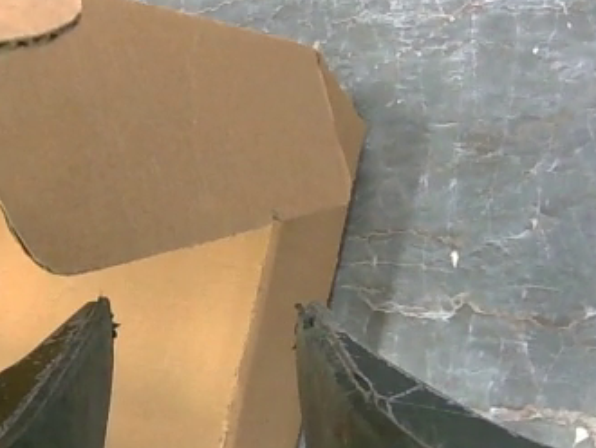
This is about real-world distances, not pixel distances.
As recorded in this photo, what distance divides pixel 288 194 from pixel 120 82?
0.069m

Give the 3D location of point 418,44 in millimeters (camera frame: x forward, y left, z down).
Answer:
(321, -52, -79)

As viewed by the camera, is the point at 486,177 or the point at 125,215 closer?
the point at 125,215

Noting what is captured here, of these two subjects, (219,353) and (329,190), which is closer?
(329,190)

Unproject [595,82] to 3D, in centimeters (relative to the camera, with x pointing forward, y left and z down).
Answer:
(29.5, -11.6, -5.6)

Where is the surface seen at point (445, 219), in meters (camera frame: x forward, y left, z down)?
(0.301, -0.060, -0.002)

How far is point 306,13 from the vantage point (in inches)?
13.47

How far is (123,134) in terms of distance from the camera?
15.9 centimetres

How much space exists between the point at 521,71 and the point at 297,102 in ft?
0.401

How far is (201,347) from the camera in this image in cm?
31.8

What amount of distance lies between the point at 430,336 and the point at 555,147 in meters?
0.090

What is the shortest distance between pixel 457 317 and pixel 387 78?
10.9 cm

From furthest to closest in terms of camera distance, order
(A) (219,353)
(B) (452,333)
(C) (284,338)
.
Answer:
(A) (219,353) → (B) (452,333) → (C) (284,338)

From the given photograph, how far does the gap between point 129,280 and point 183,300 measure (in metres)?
0.032

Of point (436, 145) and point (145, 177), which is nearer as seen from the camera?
point (145, 177)

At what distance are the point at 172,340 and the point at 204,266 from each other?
0.038 m

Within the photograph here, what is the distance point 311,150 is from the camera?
231mm

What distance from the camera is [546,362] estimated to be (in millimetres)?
277

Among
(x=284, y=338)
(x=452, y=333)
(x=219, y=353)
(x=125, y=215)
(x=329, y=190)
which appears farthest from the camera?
(x=219, y=353)

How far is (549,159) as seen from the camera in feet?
0.962

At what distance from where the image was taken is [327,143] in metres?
0.240

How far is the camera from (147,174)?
6.43 inches

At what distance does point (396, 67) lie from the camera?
32.2 centimetres
